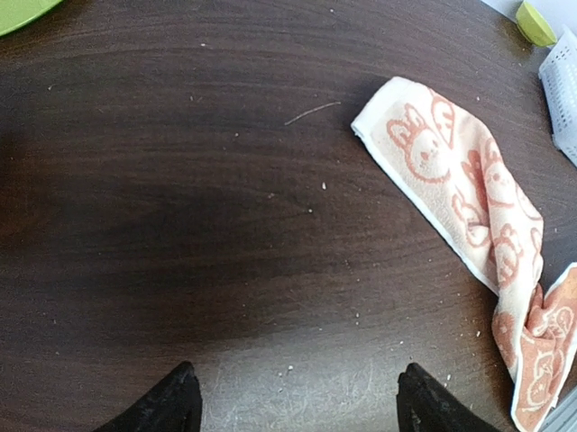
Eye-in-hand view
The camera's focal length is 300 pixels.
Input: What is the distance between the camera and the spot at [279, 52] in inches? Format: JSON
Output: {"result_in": 9.0}
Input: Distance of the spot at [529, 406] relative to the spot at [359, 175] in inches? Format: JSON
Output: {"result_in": 11.6}
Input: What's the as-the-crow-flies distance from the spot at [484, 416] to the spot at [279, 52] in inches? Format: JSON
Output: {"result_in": 15.4}
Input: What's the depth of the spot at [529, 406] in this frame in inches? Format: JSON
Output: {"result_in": 8.2}
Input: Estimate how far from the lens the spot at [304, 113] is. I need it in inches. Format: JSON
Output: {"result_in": 8.7}
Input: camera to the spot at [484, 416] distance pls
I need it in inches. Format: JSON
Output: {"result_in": 8.6}
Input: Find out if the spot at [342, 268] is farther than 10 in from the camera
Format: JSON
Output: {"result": false}
